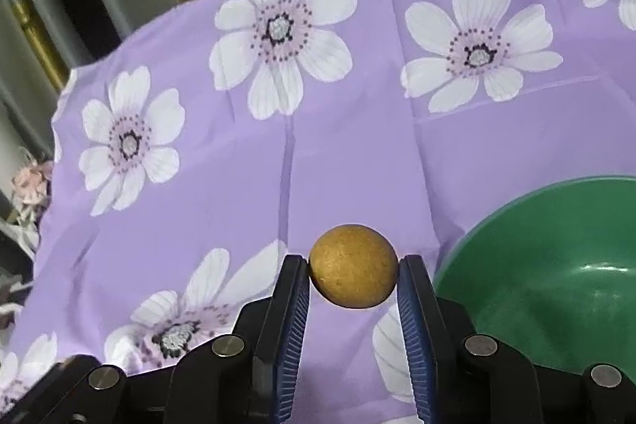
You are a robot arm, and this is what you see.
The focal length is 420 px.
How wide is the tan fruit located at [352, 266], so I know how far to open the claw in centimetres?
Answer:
2.5
